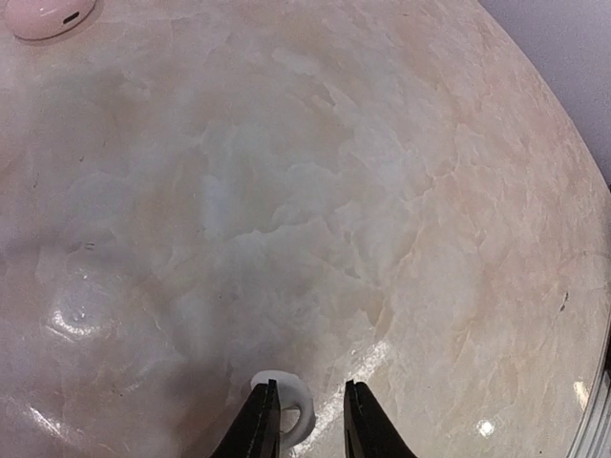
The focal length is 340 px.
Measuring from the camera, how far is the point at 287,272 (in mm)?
124

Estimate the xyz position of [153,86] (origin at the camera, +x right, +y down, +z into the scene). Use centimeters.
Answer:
(-6.5, -6.1, 12.4)

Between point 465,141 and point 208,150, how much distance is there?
0.15 meters

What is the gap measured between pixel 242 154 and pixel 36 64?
10.9 cm

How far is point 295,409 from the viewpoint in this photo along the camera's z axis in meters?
0.11

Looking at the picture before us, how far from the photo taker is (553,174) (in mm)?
236

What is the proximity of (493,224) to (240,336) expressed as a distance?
154mm

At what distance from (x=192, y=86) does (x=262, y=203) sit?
6.1cm

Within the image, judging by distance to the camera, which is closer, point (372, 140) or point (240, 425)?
point (240, 425)

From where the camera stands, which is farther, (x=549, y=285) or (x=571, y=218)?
(x=571, y=218)

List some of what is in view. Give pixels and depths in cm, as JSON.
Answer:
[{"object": "small white earbud", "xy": [304, 405], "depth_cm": 11.0}]

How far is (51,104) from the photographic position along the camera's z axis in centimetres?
10.4

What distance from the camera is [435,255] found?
0.15m

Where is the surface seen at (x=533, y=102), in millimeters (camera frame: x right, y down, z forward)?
(222, -125, 263)

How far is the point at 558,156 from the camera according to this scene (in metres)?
0.25

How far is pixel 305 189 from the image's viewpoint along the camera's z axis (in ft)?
0.45

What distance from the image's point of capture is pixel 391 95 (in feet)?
0.57

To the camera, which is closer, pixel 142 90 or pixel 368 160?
pixel 142 90
